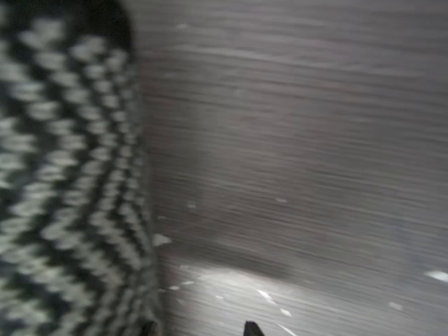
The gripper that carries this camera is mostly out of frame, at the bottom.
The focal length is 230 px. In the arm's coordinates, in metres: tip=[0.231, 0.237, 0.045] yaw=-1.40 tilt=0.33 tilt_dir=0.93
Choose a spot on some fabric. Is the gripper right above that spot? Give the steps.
Fabric: pixel (42, 190)
Spot straight below the gripper: (225, 284)
Error right in the image ≈ -0.038 m
Error up in the image ≈ 0.059 m
Image right, in the arm's axes = (cos(yaw), sin(yaw)) = (cos(-1.40), sin(-1.40)) = (0.170, -0.985)
Image up, in the arm's axes = (-sin(yaw), cos(yaw)) = (0.985, 0.170)
Move = error right × image right + error up × image up = -0.038 × (0.170, -0.985) + 0.059 × (0.985, 0.170) = (0.052, 0.047) m
New position = tip + move = (0.231, 0.237) + (0.052, 0.047) = (0.283, 0.284) m
Distance to move = √(0.052² + 0.047²) = 0.070 m
Lined up (within 0.02 m)? 0.070 ≥ 0.02, so no
